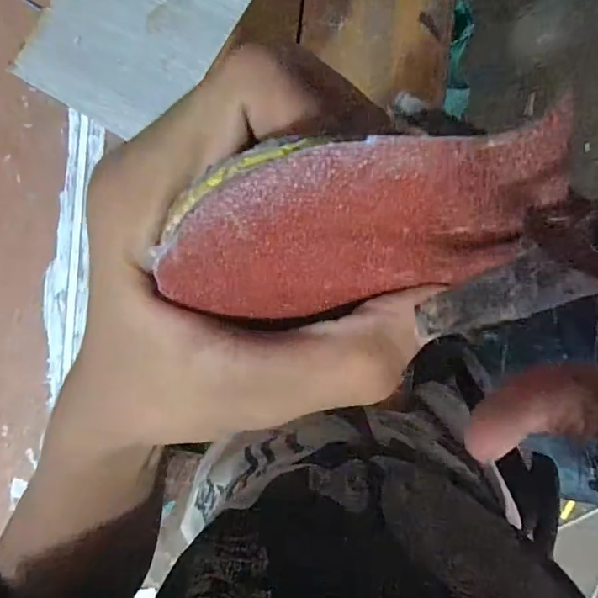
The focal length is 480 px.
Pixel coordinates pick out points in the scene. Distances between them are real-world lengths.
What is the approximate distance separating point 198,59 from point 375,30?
29.0 centimetres

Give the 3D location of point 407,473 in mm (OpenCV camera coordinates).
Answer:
(74, 118, 334)

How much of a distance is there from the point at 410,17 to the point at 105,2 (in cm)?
33.7

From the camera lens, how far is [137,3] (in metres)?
0.317

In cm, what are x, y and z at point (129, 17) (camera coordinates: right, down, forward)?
(-11.7, -19.4, 31.7)

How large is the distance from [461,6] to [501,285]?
4.506 ft

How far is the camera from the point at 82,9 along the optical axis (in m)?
0.320

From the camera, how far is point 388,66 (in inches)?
20.21

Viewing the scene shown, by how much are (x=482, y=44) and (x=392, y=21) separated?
1077 mm

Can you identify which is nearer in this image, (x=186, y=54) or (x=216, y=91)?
(x=216, y=91)

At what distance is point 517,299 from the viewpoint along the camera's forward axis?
9.9 cm

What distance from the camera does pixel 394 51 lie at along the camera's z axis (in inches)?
20.20

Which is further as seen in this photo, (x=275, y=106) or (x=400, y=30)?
(x=400, y=30)

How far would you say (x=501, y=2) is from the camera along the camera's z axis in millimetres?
1325

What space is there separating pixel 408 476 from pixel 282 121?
0.946ft

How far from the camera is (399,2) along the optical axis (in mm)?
515

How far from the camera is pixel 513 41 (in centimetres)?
135.3

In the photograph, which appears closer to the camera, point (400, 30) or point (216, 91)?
point (216, 91)

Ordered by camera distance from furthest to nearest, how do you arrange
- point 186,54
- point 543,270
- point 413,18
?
point 413,18 → point 186,54 → point 543,270

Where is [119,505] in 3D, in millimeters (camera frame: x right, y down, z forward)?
(-80, 92, 216)

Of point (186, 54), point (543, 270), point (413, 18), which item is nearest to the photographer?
point (543, 270)

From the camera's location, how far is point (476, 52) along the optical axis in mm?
1408

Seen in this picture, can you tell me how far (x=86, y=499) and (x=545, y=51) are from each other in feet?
5.125
